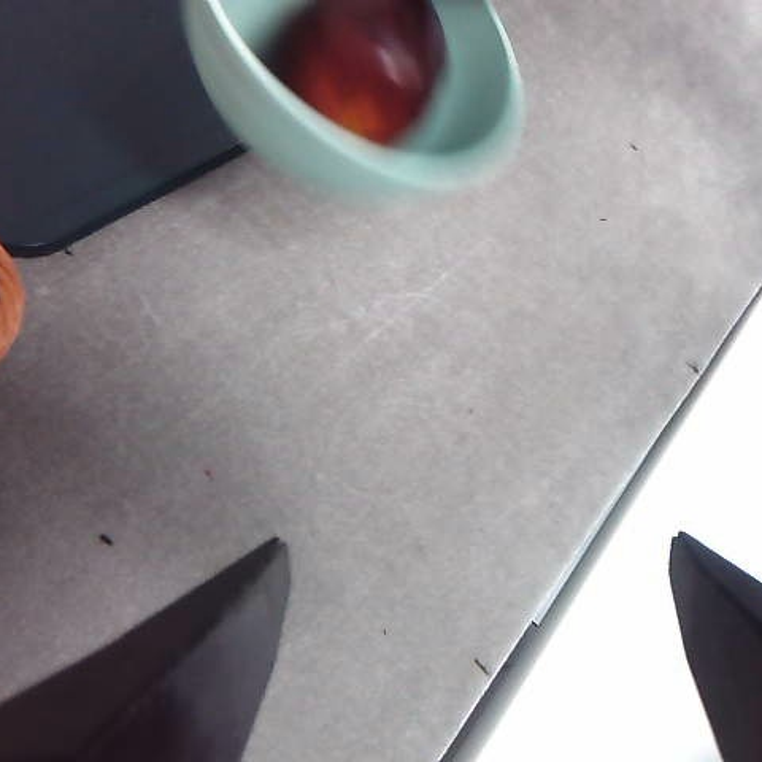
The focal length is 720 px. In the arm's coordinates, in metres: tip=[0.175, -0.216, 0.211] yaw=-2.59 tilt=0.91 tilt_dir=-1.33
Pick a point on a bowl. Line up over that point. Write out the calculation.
Bowl: at (361, 96)
Spot straight below the gripper: (302, 677)
Offset right in the image ≈ -0.015 m, after correcting for the viewing angle (in raw pixels, the point is right of the landing spot)
Offset up in the image ≈ 0.216 m
Image right, in the arm's axes = (cos(yaw), sin(yaw)) = (cos(-2.59), sin(-2.59)) = (-0.852, -0.524)
Image up, in the arm's axes = (-sin(yaw), cos(yaw)) = (0.524, -0.852)
Move = offset right · image right + offset up · image up = -0.015 · (-0.852, -0.524) + 0.216 · (0.524, -0.852) = (0.126, -0.176) m
New position = tip + move = (0.175, -0.216) + (0.126, -0.176) = (0.301, -0.392) m
Distance to move = √(0.126² + (-0.176)²) = 0.216 m
Lined up already (within 0.02 m)? 0.216 ≥ 0.02, so no
